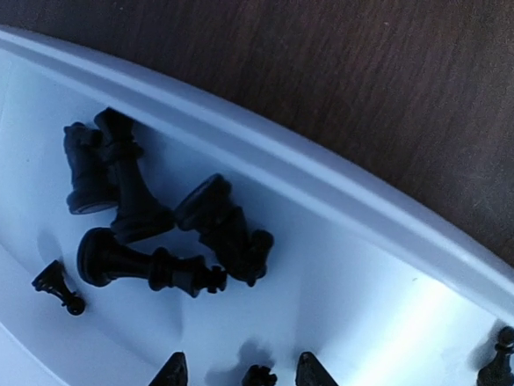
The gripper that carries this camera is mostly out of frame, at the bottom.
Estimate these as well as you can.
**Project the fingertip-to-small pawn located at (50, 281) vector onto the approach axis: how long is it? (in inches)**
0.7 inches

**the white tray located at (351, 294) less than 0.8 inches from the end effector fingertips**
no

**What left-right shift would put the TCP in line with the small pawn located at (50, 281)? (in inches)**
left 3.0 inches

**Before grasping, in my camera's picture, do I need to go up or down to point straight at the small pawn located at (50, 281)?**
up

